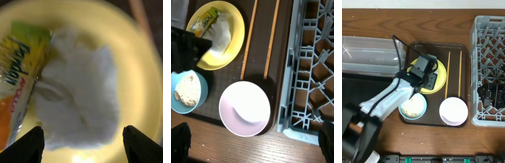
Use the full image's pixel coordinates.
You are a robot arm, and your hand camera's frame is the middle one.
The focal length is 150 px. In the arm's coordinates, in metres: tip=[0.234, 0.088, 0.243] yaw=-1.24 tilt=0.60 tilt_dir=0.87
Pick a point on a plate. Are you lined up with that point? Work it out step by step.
Plate: pixel (227, 50)
Where the gripper would land if it went straight down: (285, 108)
Error right in the image: about -0.159 m
Error up in the image: about 0.138 m
Image right, in the arm's axes = (cos(yaw), sin(yaw)) = (cos(-1.24), sin(-1.24)) = (0.325, -0.946)
Image up, in the arm's axes = (-sin(yaw), cos(yaw)) = (0.946, 0.325)
Move = error right * image right + error up * image up = -0.159 * (0.325, -0.946) + 0.138 * (0.946, 0.325) = (0.079, 0.195) m
Goal = tip + move = (0.234, 0.088) + (0.079, 0.195) = (0.313, 0.283) m
Length of the move = sqrt(0.079^2 + 0.195^2) = 0.210 m
Lined up (within 0.02 m)? 0.210 >= 0.02, so no
